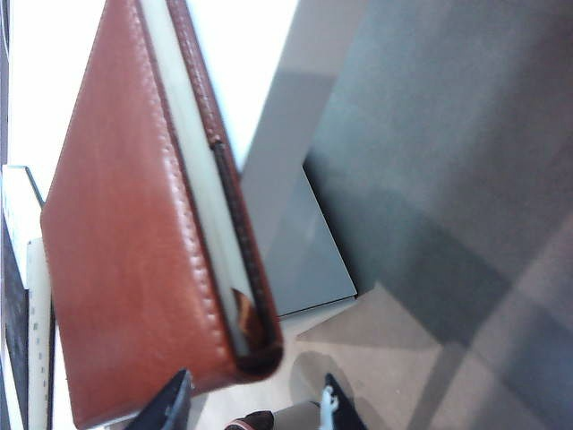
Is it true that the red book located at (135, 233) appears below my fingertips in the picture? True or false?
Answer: false
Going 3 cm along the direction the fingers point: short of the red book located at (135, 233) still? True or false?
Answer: true
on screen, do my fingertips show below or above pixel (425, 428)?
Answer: above
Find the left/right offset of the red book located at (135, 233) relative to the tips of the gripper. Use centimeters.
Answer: 4.6 cm to the left
